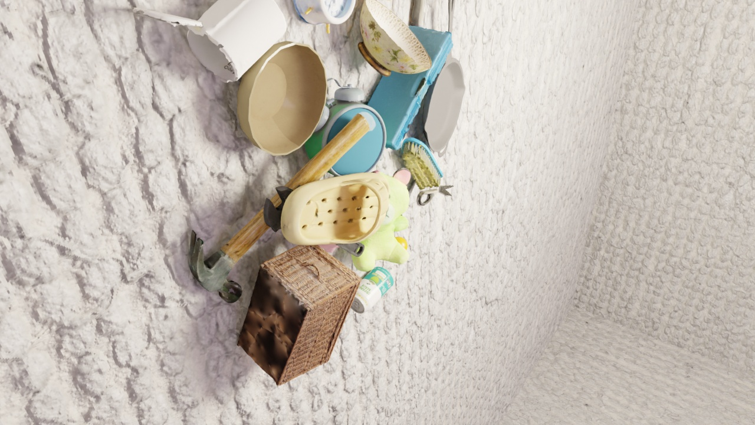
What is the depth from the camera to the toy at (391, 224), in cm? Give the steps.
Edge pixels: (377, 173), (375, 266)
Physical size across the line of sight ≈ 17.3 cm
Size in pixels = √((377 - 375)² + (266 - 173)²) = 93 px
Focal length ≈ 540 px
Depth = focal length × physical size / size in pixels = 540 × 17.3 / 93 = 100.5 cm
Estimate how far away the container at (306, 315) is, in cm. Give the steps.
Edge pixels: (320, 248), (269, 375)
Physical size across the line of sight ≈ 21.1 cm
Size in pixels = √((320 - 269)² + (375 - 248)²) = 137 px
Depth = focal length × physical size / size in pixels = 540 × 21.1 / 137 = 83.2 cm
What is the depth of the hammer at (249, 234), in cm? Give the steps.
Edge pixels: (363, 114), (220, 297)
Physical size across the line of sight ≈ 33.2 cm
Size in pixels = √((363 - 220)² + (297 - 114)²) = 232 px
Depth = focal length × physical size / size in pixels = 540 × 33.2 / 232 = 77.3 cm
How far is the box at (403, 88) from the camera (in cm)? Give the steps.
Edge pixels: (447, 31), (386, 147)
Physical size across the line of sight ≈ 23.7 cm
Size in pixels = √((447 - 386)² + (147 - 31)²) = 131 px
Depth = focal length × physical size / size in pixels = 540 × 23.7 / 131 = 97.7 cm
